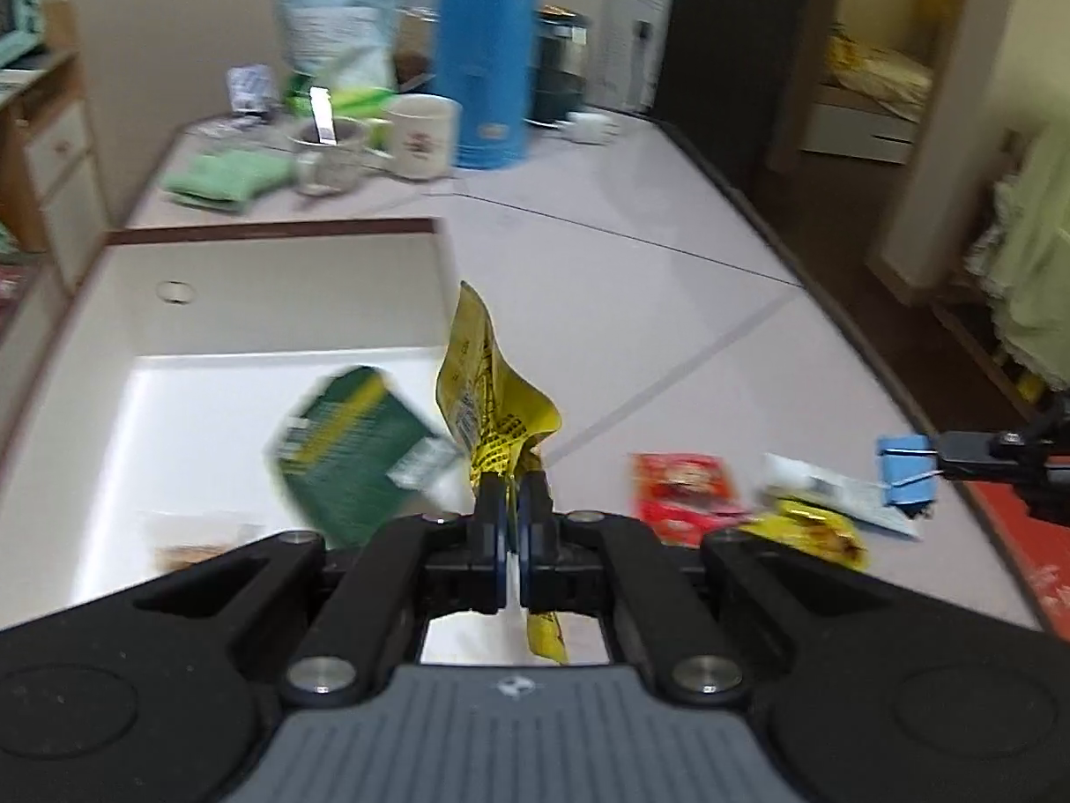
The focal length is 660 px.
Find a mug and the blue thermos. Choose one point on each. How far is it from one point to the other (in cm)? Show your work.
Mug: at (422, 137), depth ≈ 71.6 cm
Blue thermos: at (484, 22), depth ≈ 68.6 cm
Gap in the image plane ≈ 14.7 cm
Depth gap = 71.6 − 68.6 = 3.0 cm
Straight-line distance = √(gap in the image plane² + depth gap²) = √(14.7² + 3.0²) = 15.0 cm
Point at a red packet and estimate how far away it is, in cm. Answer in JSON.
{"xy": [682, 485], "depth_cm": 41.6}
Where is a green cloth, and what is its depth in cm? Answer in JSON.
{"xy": [224, 181], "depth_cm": 66.9}
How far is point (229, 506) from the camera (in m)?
0.377
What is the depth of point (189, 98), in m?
1.276
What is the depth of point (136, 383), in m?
0.442
